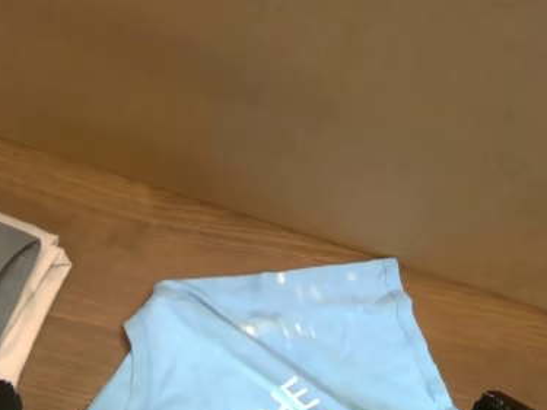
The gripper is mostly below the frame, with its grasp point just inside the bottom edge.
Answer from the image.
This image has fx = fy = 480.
* **end effector lateral offset to the T-shirt located at (289, 371) (mm; use signs: + is right):** 39
* **jaw tips to the T-shirt located at (289, 371) forward along the tool axis (mm):** 286
